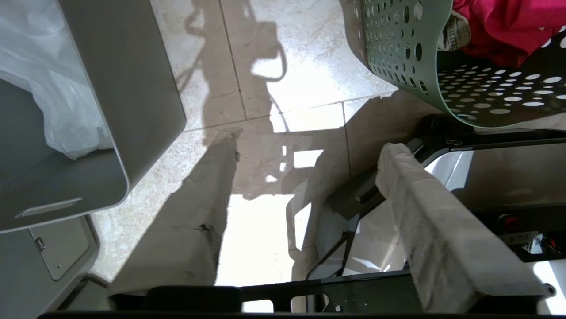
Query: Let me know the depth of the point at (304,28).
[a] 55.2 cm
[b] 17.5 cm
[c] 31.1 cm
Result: [a]
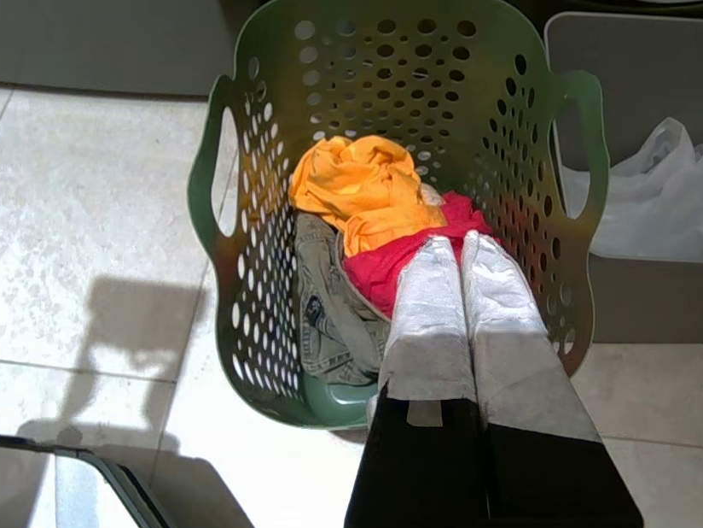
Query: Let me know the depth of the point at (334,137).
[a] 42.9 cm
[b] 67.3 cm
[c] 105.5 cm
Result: [b]
